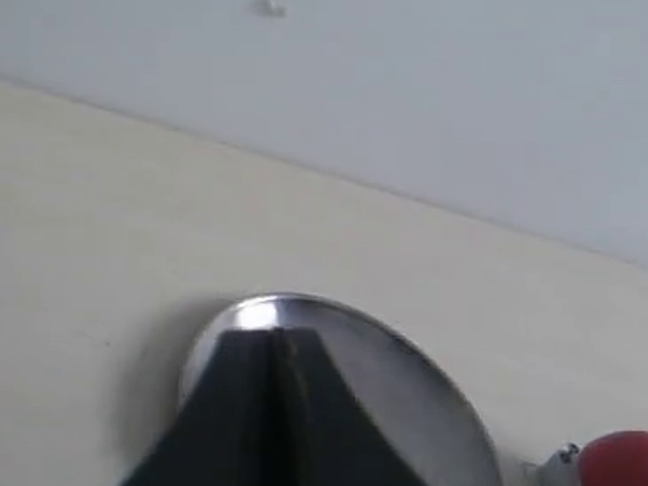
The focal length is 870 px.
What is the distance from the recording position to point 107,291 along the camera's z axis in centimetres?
51.2

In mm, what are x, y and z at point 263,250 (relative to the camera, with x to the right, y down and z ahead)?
(-42, 5, 605)

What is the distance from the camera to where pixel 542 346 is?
2.187 feet

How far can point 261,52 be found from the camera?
0.619 m

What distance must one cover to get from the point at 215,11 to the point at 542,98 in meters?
0.260

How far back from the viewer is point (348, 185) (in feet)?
2.334

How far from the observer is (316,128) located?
0.675m

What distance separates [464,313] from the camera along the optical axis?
0.654m

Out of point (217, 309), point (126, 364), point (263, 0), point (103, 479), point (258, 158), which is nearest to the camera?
point (103, 479)

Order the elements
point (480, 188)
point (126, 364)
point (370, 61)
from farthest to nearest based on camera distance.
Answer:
point (480, 188)
point (370, 61)
point (126, 364)

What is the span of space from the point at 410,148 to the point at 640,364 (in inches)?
9.45

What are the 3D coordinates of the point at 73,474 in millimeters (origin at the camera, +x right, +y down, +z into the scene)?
(-119, 109, 421)

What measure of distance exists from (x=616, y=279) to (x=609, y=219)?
0.054 metres

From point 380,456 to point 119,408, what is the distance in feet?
1.292

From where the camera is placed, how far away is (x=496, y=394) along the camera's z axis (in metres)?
0.603

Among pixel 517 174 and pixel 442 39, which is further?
pixel 517 174

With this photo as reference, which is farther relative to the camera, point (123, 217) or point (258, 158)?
point (258, 158)

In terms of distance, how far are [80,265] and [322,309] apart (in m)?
0.154

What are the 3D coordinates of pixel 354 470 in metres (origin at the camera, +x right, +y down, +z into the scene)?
(0.003, 0.021, 0.084)

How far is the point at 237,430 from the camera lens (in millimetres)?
90

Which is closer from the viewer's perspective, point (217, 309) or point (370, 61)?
point (217, 309)

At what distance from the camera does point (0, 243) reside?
1.648 feet

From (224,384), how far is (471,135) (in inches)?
24.29
